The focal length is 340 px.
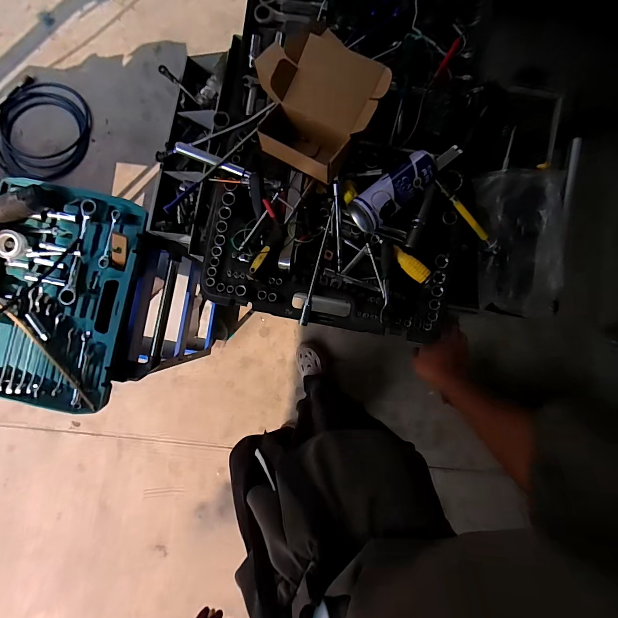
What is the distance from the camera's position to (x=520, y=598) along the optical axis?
202 millimetres

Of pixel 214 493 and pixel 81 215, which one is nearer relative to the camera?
pixel 81 215

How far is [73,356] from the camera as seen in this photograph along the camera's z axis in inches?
28.46

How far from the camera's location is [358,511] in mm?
414

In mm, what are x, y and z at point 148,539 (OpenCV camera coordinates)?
(-657, 946, 1398)

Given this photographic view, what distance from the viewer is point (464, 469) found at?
1.354 metres

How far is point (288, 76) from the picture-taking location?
1.772 feet

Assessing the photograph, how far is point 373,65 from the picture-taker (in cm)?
51.4

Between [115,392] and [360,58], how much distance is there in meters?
1.435

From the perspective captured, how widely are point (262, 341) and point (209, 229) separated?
33.37 inches

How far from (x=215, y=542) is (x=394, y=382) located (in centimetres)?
97.8

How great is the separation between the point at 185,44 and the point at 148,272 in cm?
124.2

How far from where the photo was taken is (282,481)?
1.706 feet

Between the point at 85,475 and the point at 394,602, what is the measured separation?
1576 millimetres

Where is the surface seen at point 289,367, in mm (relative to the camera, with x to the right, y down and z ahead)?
(-81, 250, 1449)

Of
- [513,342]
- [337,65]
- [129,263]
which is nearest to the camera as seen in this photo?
[337,65]

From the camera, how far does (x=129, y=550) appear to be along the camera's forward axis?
1.398 m

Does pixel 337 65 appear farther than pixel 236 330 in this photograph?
No

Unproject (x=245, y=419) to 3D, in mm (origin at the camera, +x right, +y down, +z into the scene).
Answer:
(-267, 467, 1441)

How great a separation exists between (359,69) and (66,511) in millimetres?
1815

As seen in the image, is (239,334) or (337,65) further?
(239,334)

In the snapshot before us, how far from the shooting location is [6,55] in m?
1.429

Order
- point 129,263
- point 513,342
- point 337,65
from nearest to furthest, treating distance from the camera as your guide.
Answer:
point 337,65, point 129,263, point 513,342
